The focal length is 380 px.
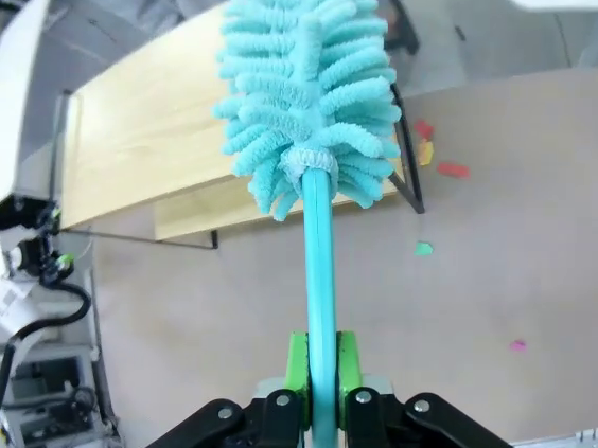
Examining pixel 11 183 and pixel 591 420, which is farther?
pixel 11 183

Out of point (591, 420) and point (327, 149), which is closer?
point (327, 149)

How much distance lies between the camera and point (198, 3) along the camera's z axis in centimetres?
57.0

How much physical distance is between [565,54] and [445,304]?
1.34m

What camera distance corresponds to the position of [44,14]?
4.457 ft

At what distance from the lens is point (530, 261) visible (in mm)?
507

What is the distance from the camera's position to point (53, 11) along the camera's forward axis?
2.92 metres

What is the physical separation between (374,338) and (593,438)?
0.52 metres

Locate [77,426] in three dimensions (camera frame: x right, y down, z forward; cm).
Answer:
(-135.5, 121.2, 181.9)

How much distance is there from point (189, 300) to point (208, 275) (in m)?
0.07

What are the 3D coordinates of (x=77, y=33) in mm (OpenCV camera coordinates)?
(-1981, -1741, 2740)

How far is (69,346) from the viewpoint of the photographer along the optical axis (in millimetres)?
1948

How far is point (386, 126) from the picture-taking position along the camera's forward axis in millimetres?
134

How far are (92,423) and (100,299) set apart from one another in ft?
5.37

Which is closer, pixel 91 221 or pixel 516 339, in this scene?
pixel 91 221

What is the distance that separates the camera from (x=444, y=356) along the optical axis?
0.54 meters

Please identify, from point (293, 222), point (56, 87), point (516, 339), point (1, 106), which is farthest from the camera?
point (56, 87)

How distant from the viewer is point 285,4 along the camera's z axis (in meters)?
0.13

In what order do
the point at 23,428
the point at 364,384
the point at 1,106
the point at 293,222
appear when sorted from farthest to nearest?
the point at 23,428 → the point at 1,106 → the point at 293,222 → the point at 364,384

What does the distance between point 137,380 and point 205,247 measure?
38.2 centimetres

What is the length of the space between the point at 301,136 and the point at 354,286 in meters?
0.52

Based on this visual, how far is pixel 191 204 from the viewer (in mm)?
571

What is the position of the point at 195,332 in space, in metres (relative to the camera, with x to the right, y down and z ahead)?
(-0.212, 0.219, 0.740)
